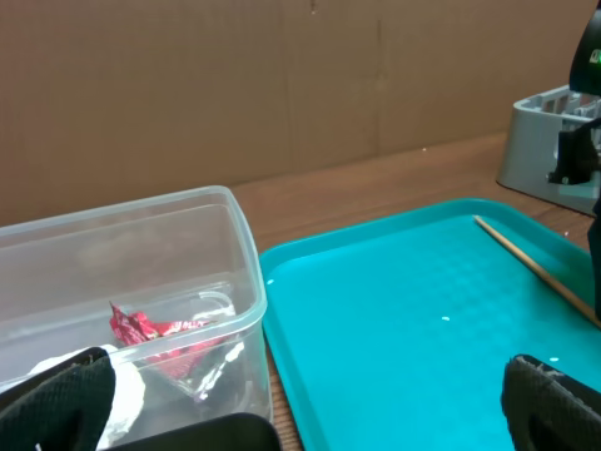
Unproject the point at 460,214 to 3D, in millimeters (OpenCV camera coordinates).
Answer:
(186, -12, 470)

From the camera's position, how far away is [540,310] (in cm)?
33.3

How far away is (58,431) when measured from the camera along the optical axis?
0.255 ft

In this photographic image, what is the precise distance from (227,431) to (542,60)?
751 millimetres

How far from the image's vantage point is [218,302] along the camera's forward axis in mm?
377

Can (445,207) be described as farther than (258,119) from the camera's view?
No

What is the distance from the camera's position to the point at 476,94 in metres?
0.668

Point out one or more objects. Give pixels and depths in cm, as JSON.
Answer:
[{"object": "teal tray", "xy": [410, 327], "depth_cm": 33.3}, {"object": "tub", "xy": [160, 276], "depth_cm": 38.1}]

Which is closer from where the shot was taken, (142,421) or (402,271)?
(142,421)

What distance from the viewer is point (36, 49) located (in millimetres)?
472

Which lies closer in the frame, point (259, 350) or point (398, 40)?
point (259, 350)

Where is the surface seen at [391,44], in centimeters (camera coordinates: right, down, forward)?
(13.3, -26.4, 58.9)

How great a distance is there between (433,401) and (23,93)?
0.548 metres

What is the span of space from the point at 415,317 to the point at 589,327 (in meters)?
0.134

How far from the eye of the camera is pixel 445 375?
0.289 meters

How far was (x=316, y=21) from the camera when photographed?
54.5 cm

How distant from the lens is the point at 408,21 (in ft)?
1.910

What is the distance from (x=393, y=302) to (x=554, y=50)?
593 millimetres
